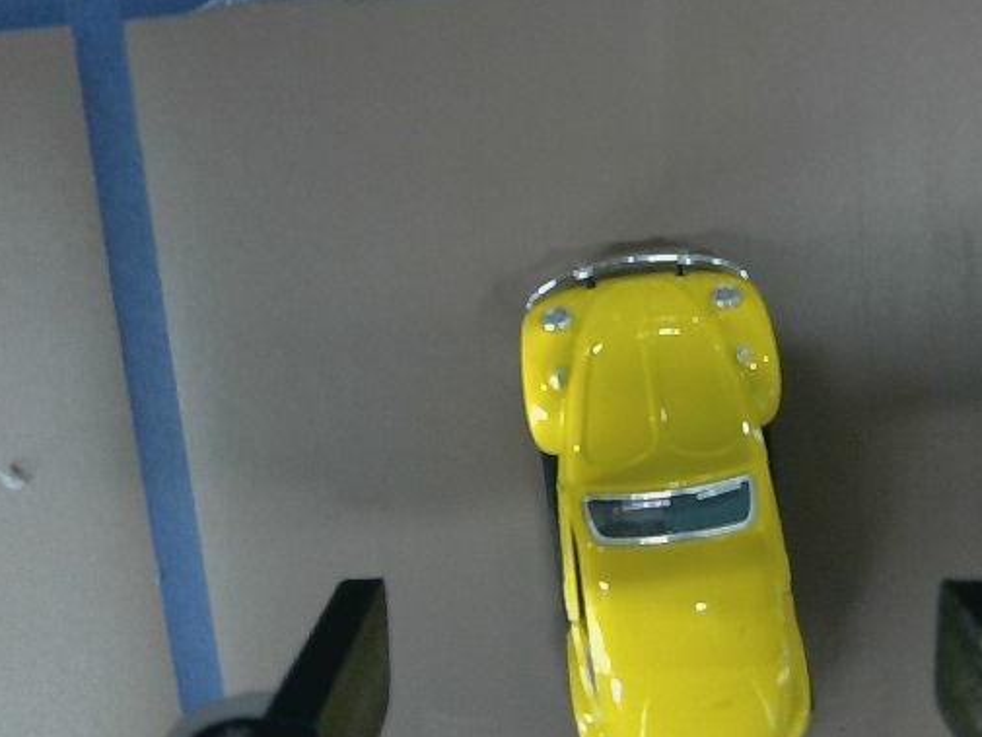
[request] Are the gripper fingertips closer than 0.8 in to the car at (648, 350)? Write 1 for yes and 0 for no.
[reply] 0
